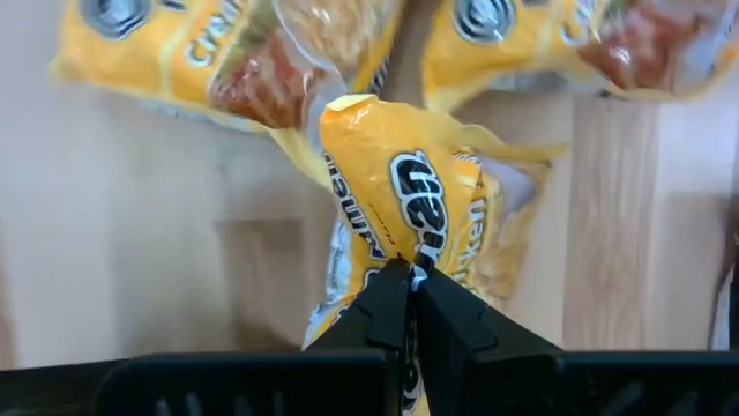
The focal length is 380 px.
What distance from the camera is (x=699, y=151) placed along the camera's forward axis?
0.630 ft

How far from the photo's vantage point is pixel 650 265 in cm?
19.8

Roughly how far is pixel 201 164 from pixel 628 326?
0.767 ft

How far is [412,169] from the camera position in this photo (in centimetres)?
10.2

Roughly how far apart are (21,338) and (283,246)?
0.125 metres

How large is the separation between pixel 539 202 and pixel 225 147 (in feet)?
0.500

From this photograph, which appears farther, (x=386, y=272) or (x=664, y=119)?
(x=664, y=119)

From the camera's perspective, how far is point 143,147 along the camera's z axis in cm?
16.4

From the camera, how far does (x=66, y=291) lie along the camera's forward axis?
0.168 meters

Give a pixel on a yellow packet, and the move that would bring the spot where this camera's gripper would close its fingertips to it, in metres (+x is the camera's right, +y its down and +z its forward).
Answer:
(403, 202), offset (-0.002, -0.022, -0.008)

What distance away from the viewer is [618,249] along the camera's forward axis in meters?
0.194

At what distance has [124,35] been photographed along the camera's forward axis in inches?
5.11

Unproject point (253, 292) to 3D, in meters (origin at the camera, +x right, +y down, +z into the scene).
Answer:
(-0.057, 0.038, 0.178)

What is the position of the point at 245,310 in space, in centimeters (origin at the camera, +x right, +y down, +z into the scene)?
(-6.1, 4.7, 17.8)

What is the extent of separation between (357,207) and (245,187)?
83mm

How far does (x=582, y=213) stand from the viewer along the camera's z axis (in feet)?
0.622

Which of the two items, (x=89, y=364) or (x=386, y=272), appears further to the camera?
(x=89, y=364)

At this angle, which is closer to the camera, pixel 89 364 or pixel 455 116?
pixel 89 364
